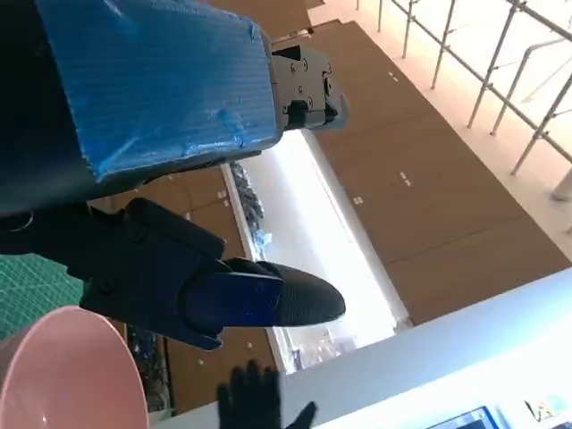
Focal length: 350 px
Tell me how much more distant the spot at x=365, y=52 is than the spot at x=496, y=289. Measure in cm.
roughly 121 cm
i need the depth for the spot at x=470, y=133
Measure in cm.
roughly 245 cm
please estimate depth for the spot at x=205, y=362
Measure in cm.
roughly 167 cm
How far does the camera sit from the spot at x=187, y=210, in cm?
roughly 235 cm
